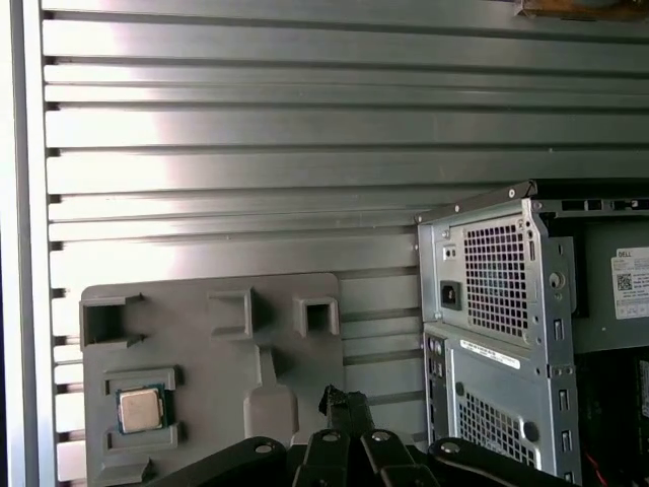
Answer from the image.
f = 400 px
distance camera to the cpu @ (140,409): 0.322 m
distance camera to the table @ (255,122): 0.368 m
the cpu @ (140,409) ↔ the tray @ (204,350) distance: 0.066 m
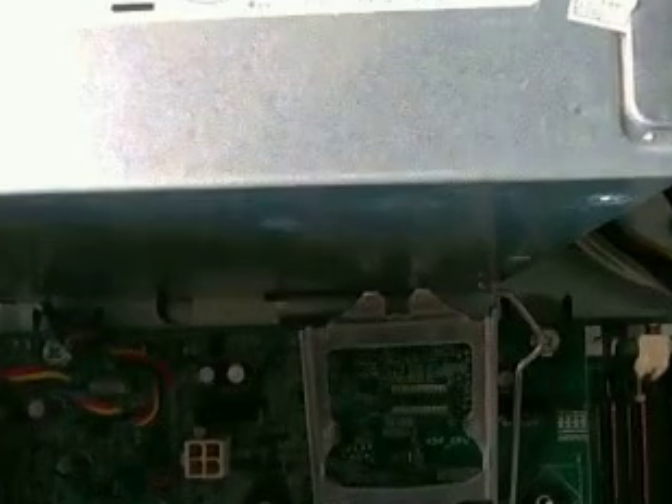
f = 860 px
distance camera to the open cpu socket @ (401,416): 0.229 m
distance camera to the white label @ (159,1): 0.096 m
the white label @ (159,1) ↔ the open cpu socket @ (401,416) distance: 0.155 m
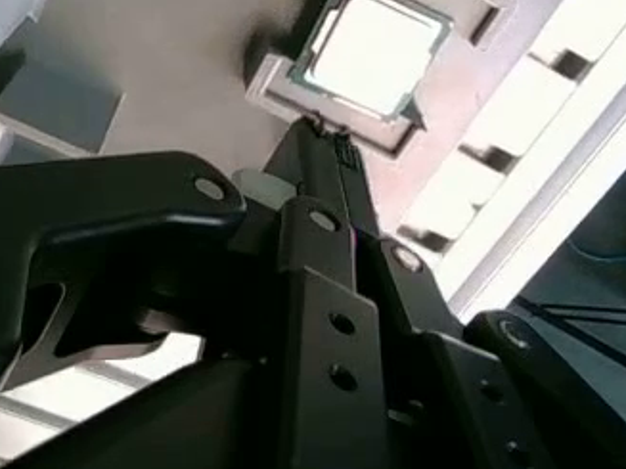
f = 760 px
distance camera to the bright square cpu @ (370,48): 0.226 m
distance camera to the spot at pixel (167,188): 0.109 m
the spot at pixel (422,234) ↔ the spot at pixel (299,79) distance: 0.088 m
